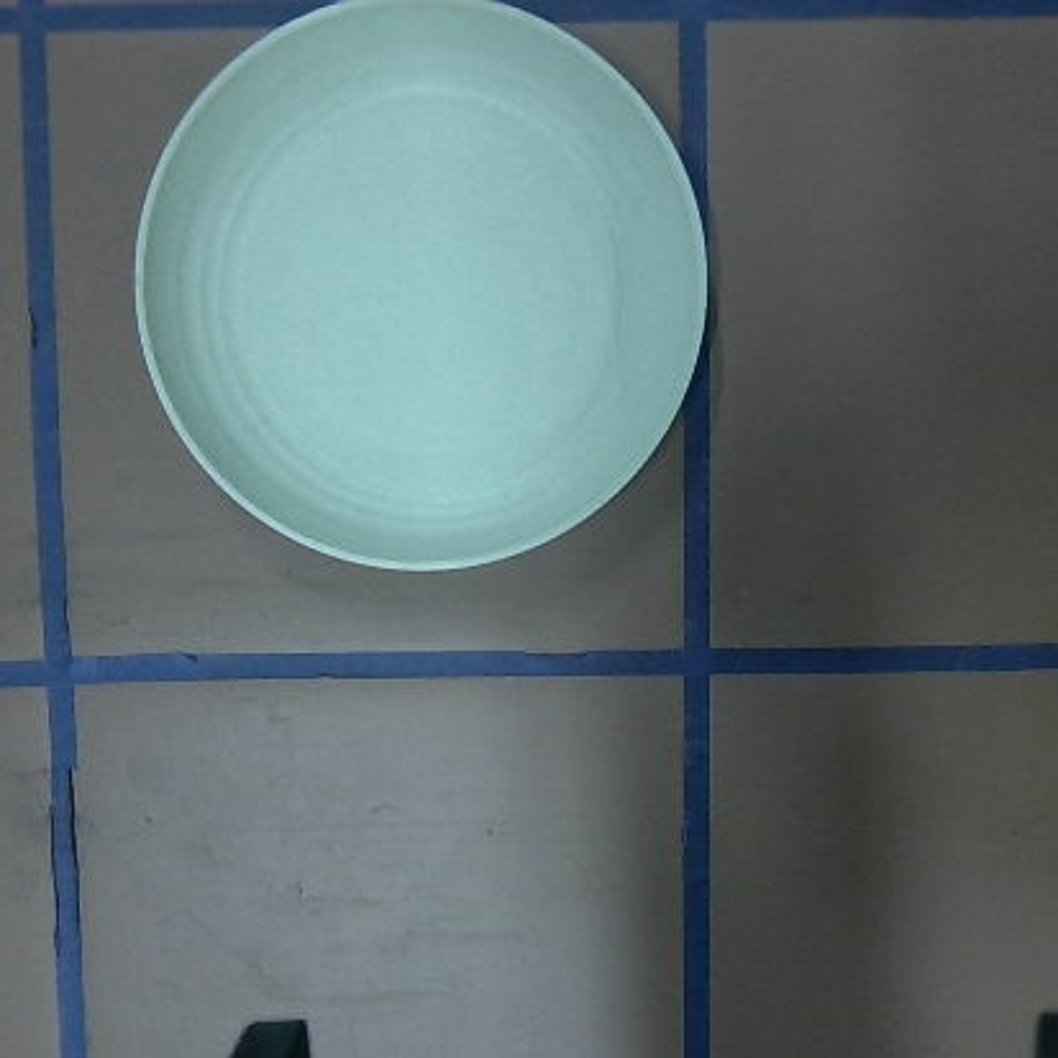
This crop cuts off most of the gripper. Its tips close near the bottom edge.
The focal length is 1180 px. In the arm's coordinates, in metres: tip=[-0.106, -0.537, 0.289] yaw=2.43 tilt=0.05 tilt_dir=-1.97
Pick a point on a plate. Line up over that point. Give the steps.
Plate: pixel (421, 270)
Where the gripper would land: (617, 721)
Gap right in the picture: about -0.070 m
Gap up in the picture: about 0.169 m
Picture right, in the arm's axes = (cos(yaw), sin(yaw)) = (cos(2.43), sin(2.43)) = (-0.757, 0.653)
Picture up, in the arm's axes = (-sin(yaw), cos(yaw)) = (-0.653, -0.757)
Move = gap right * picture right + gap up * picture up = -0.070 * (-0.757, 0.653) + 0.169 * (-0.653, -0.757) = (-0.057, -0.174) m
New position = tip + move = (-0.106, -0.537) + (-0.057, -0.174) = (-0.163, -0.711) m
Length of the move = sqrt((-0.057)^2 + (-0.174)^2) = 0.183 m
Lined up before moving (within 0.02 m)? 0.183 >= 0.02, so no
